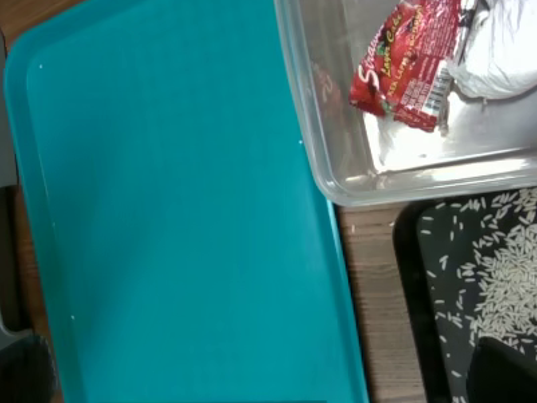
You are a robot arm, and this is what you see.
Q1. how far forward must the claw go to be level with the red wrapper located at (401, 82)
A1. approx. 0.206 meters

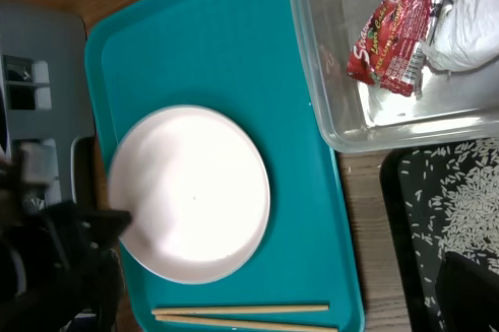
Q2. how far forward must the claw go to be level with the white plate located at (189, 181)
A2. approx. 0.266 meters

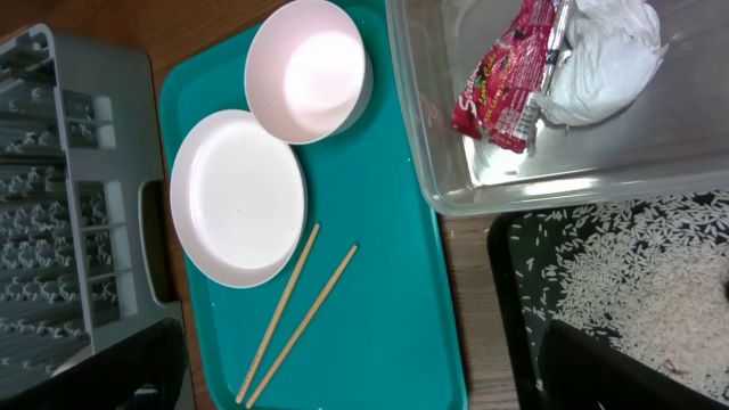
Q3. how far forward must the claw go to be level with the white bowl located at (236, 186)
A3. approx. 0.303 meters

